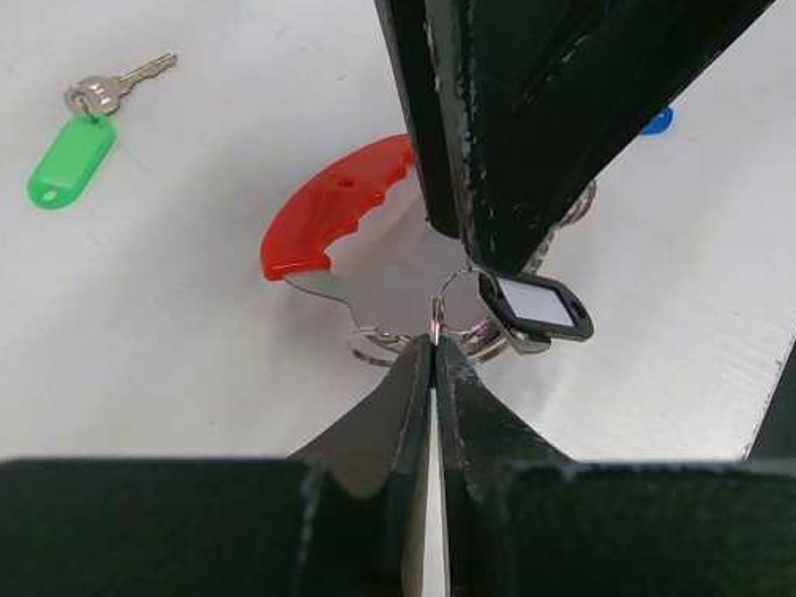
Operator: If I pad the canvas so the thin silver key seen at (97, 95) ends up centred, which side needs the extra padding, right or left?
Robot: left
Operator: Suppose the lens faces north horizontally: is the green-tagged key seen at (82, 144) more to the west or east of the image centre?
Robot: west
